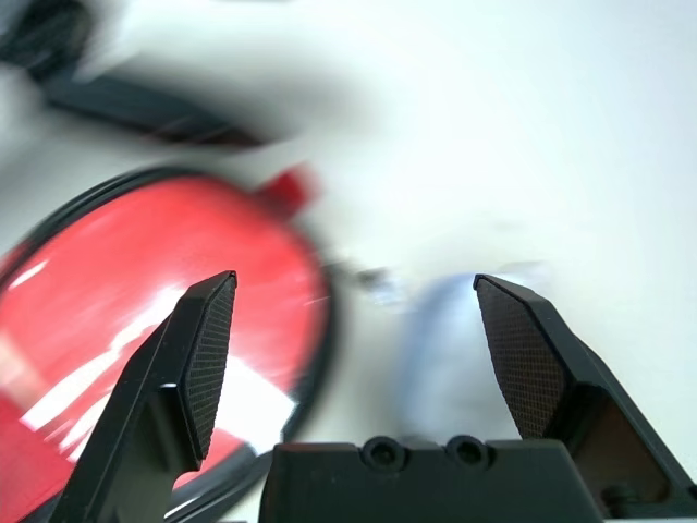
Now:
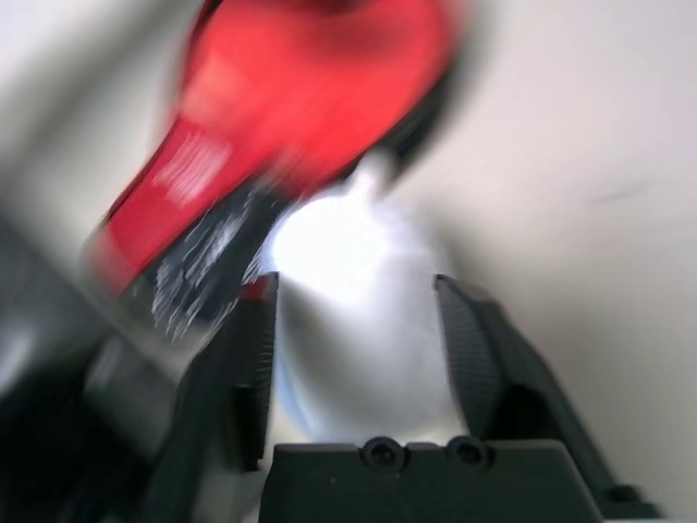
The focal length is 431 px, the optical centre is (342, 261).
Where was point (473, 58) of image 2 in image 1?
[348, 326]
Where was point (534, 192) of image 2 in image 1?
hidden
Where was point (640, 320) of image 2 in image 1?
out of view
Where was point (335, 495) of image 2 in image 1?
on the gripper
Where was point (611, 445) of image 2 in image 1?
out of view
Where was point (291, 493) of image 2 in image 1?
on the gripper
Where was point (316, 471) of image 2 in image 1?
on the gripper
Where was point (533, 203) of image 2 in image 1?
hidden
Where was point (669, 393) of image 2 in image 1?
out of view
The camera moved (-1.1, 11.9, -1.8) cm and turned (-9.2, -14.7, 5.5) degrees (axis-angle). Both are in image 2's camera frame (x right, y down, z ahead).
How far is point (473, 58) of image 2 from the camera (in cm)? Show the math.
Match in image 1: (348, 326)
Lens distortion: small
Without the rotation = (348, 326) rotated by (9.2, 14.7, -5.5) degrees = (464, 251)
Disparity in y = 251 − 58 = 193 px
Pixels from centre = 251 − 261 = -10 px
Depth = (focal length × move down − pixels from centre × move ahead) ÷ disparity = (431 × 11.9 − (-10) × (-1.8)) ÷ 193 = (5128.9 − 18) ÷ 193 = 5110.9 ÷ 193 = 26.5 cm
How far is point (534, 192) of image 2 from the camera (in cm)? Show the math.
Match in image 1: hidden, so can't triangulate
Estimated depth ≈ 24.9 cm
